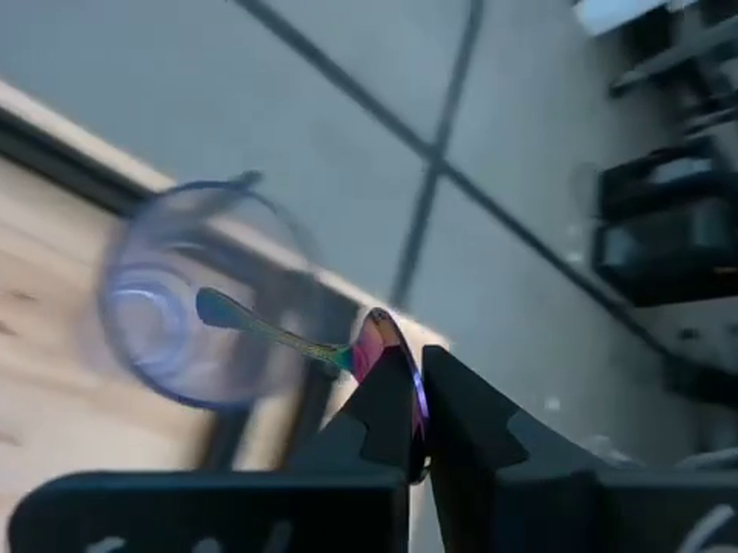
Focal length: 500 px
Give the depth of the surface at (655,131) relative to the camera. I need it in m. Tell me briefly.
3.09 metres or so.
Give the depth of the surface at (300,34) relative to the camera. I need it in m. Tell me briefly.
1.53 metres or so.
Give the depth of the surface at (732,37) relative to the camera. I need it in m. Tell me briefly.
2.49 metres or so.
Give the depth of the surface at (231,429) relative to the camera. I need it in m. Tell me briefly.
0.32 metres or so.
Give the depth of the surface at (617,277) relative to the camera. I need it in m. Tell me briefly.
2.29 metres or so.
